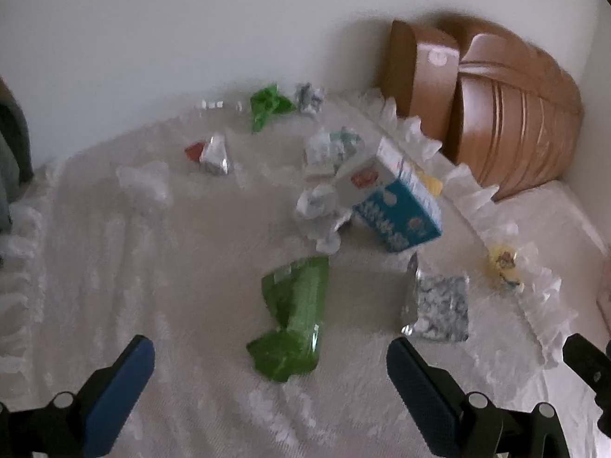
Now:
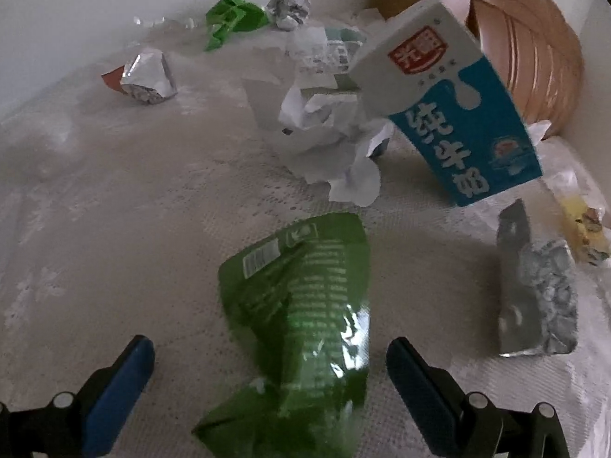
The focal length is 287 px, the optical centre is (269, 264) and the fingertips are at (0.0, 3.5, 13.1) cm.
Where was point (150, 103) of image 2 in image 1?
[217, 174]
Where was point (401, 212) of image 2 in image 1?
[358, 255]
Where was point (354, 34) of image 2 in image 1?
[350, 134]
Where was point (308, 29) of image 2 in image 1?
[319, 132]
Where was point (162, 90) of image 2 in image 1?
[225, 168]
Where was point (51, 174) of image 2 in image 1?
[152, 212]
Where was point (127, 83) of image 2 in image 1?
[204, 160]
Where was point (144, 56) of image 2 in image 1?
[214, 141]
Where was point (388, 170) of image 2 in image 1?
[355, 232]
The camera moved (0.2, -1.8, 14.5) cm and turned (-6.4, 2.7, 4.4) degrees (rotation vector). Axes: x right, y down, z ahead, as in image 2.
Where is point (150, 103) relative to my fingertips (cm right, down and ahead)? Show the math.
In image 1: (217, 174)
Lens distortion: too large to triangulate
Depth ≈ 19.7 cm
Right of the camera ≈ -9.9 cm
Down from the camera ≈ -13.5 cm
From the fingertips = (right, down, depth) - fingertips = (-9.9, -13.5, 19.7) - (0.0, 3.5, 13.1) = (-9.9, -17.0, 6.6) cm
Between the fingers? no
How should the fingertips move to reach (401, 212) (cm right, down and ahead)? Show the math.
In image 1: (358, 255)
Lens distortion: too large to triangulate
Depth ≈ 14.6 cm
Right of the camera ≈ 7.3 cm
Down from the camera ≈ -2.9 cm
From the fingertips = (right, down, depth) - fingertips = (7.3, -2.9, 14.6) - (0.0, 3.5, 13.1) = (7.3, -6.4, 1.5) cm
Between the fingers? no
